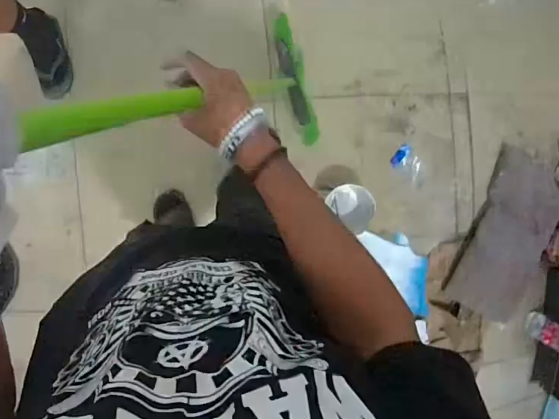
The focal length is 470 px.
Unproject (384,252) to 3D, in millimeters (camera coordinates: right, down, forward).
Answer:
(325, 129, 1402)

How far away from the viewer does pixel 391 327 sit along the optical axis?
0.368 meters

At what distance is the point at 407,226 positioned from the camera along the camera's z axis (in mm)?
1452

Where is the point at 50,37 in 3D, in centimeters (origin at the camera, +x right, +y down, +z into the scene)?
(-63.9, -50.3, 116.0)

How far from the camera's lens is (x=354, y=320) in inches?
15.00

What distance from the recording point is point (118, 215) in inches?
50.33

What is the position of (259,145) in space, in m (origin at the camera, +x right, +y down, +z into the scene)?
(-0.019, -0.065, 0.469)

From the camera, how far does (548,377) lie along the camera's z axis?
1.520 metres

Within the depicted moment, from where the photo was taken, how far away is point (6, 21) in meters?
0.952

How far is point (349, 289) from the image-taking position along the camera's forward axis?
1.320 ft

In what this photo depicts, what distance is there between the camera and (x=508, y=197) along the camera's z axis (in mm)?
1474

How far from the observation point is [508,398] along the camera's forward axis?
1.557 metres
